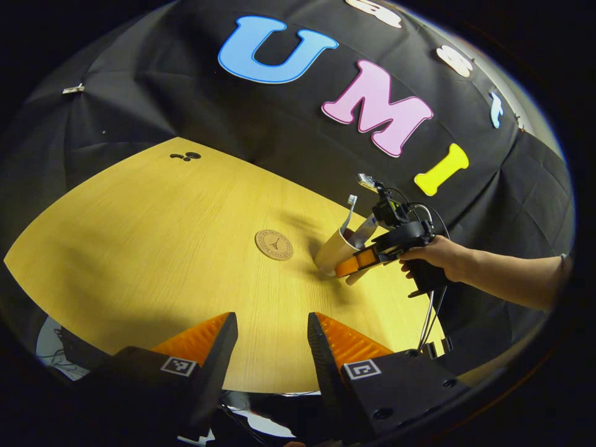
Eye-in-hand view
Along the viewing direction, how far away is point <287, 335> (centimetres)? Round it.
Roughly 26 cm from the viewpoint.
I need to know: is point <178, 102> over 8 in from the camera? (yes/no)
yes
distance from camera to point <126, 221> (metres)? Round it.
Estimated at 0.25 m.
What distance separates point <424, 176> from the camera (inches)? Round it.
Around 28 in.
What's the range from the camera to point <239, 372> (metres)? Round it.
0.17 m or so.
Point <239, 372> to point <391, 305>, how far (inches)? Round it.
It's about 17 in.
